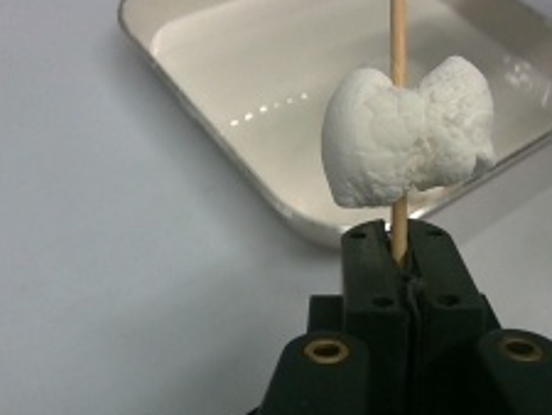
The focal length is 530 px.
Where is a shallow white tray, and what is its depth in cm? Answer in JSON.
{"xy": [251, 25], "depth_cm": 22.6}
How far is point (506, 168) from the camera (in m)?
0.187
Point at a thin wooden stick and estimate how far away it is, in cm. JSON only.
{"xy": [401, 207], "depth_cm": 10.0}
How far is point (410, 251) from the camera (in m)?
0.098
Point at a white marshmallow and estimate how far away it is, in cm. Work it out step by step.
Position in the image: (408, 136)
Opposite edges: (323, 144), (490, 121)
Size in the image = sqrt((490 - 323)**2 + (144 - 121)**2) = 169 px
True size ~ 3.0 cm
Depth = focal length * true size / size in the image = 530 * 3.0 / 169 = 9.4 cm
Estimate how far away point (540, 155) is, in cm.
20.4
